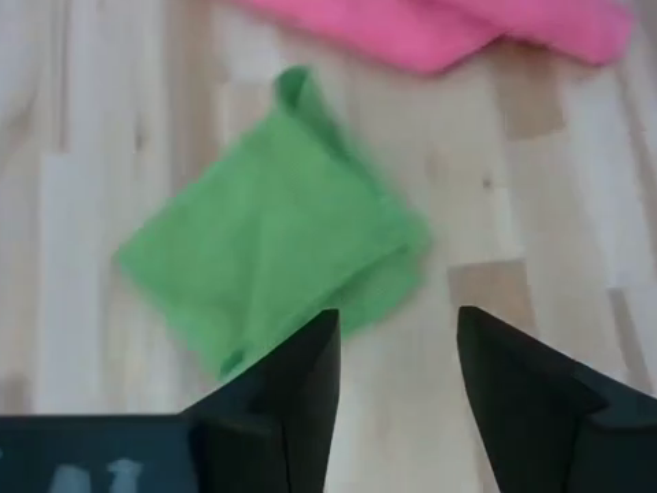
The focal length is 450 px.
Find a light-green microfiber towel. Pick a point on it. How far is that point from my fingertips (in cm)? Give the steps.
Where the fingertips would meet: pixel (396, 328), depth ~ 11.0 cm
Light-green microfiber towel: pixel (289, 238), depth ~ 24.3 cm
Ahead = object depth - fingertip depth = 24.3 - 11.0 = 13.3 cm
Right of the fingertips ~ -4.6 cm
Down from the fingertips ~ -2.6 cm
Distance = sqrt(ahead**2 + right**2 + down**2) = sqrt(13.3**2 + (-4.6)**2 + (-2.6)**2) = 14.3 cm
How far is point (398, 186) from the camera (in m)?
0.276
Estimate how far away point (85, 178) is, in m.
0.298
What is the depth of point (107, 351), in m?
0.274
